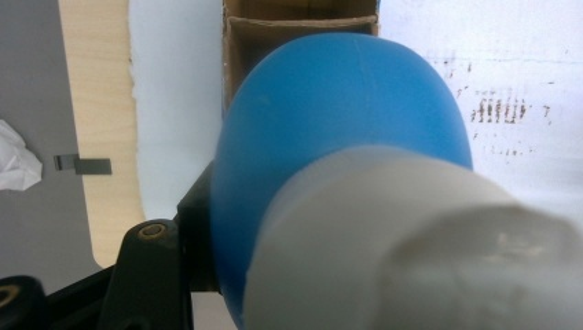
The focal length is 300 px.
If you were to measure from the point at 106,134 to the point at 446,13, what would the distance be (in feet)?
1.452

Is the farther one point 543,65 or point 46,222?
point 46,222

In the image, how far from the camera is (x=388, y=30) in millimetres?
350

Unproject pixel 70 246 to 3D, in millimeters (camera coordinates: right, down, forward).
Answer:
(-810, 299, 1084)

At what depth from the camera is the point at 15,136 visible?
3.290 ft

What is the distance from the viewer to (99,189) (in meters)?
0.396

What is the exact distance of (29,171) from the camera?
1.015 meters

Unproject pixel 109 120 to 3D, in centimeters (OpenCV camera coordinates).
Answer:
(-23.1, -5.7, 37.5)

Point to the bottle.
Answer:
(344, 117)

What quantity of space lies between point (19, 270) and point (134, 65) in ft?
3.985

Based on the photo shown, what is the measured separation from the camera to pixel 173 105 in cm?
36.6

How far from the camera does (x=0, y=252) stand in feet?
3.563

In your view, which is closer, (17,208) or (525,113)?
(525,113)

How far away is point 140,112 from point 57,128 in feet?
2.899

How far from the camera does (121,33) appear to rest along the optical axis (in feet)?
1.151

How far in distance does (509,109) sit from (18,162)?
1.350m

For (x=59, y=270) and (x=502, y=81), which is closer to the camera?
(x=502, y=81)

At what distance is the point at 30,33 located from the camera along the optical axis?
0.938m
